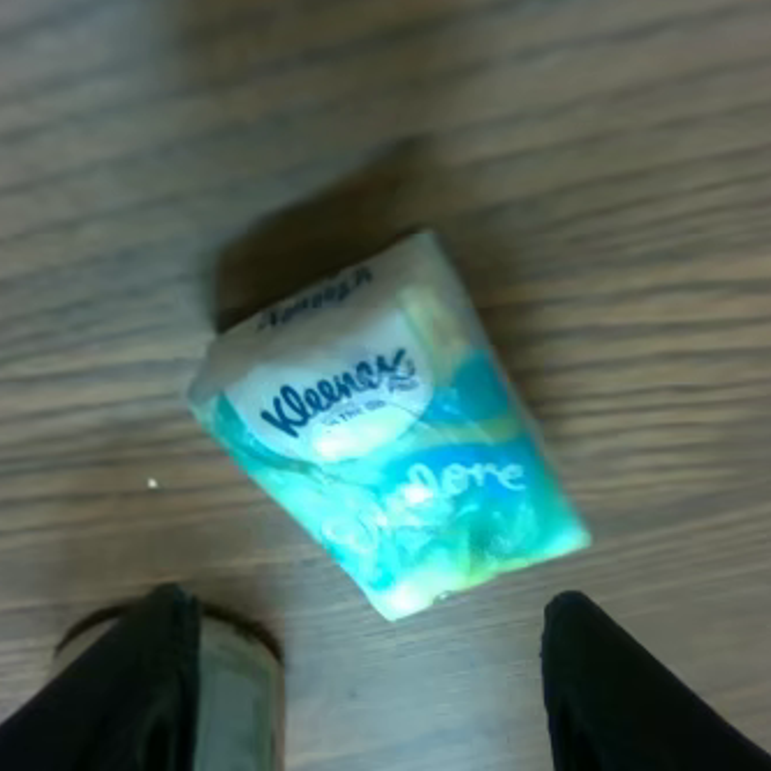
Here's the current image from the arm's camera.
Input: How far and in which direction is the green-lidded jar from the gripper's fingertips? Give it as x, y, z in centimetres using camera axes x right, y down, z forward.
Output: (-3.7, 5.3, 9.8)
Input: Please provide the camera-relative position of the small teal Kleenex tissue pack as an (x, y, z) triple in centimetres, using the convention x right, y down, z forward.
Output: (0.1, 1.4, 13.6)
